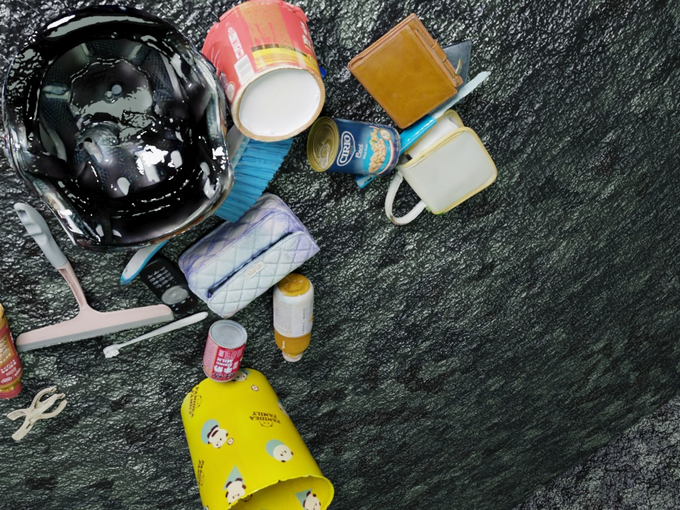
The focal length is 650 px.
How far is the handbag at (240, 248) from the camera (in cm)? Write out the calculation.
Edge pixels: (193, 293), (297, 216)
Actual size across the view ≈ 19.5 cm
Size in pixels = √((297 - 193)² + (293 - 216)²) = 129 px
Distance from the camera = focal length · actual size / size in pixels = 650 · 19.5 / 129 = 98.3 cm
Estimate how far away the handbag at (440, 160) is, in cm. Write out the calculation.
Edge pixels: (391, 222), (479, 138)
Actual size across the view ≈ 19.0 cm
Size in pixels = √((479 - 391)² + (222 - 138)²) = 122 px
Distance from the camera = focal length · actual size / size in pixels = 650 · 19.0 / 122 = 101.2 cm
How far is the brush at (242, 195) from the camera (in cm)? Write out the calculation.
Edge pixels: (240, 132), (124, 284)
Actual size across the view ≈ 26.3 cm
Size in pixels = √((240 - 124)² + (284 - 132)²) = 191 px
Distance from the camera = focal length · actual size / size in pixels = 650 · 26.3 / 191 = 89.5 cm
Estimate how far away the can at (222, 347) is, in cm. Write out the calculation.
Edge pixels: (231, 320), (216, 381)
Actual size across the view ≈ 10.9 cm
Size in pixels = √((231 - 216)² + (381 - 320)²) = 63 px
Distance from the camera = focal length · actual size / size in pixels = 650 · 10.9 / 63 = 112.5 cm
